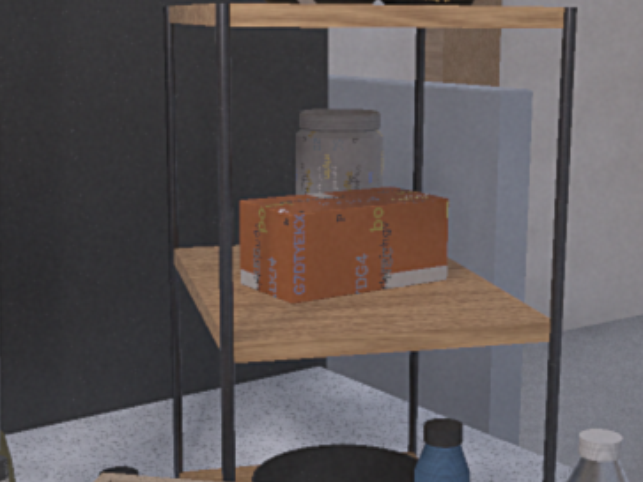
depth of the spot at pixel [358, 275]

The distance from the camera to the spot at pixel [358, 275] comes out to 88.8 cm.

depth of the spot at pixel [420, 204]

The distance from the camera to the spot at pixel [420, 204] comes out to 91.0 cm.

depth of the spot at pixel [349, 123]

The distance from the camera to the spot at pixel [349, 123] comes out to 98.9 cm.

depth of the spot at pixel [287, 117]

The distance from the camera to the spot at pixel [287, 117] comes out to 139.3 cm.

depth of the spot at pixel [326, 128]

The distance from the camera to the spot at pixel [326, 128] comes out to 99.1 cm.

depth of the spot at pixel [94, 465]

The distance from the camera to the spot at pixel [94, 465] comes out to 115.7 cm.

What's the range from the camera to the spot at pixel [209, 357]?

The spot at pixel [209, 357] has a depth from the camera of 137.9 cm.

Now find how far the spot at pixel [287, 117] is from the spot at pixel [209, 357].

The 3D distance between the spot at pixel [209, 357] and the spot at pixel [287, 117] comes to 30.1 cm.

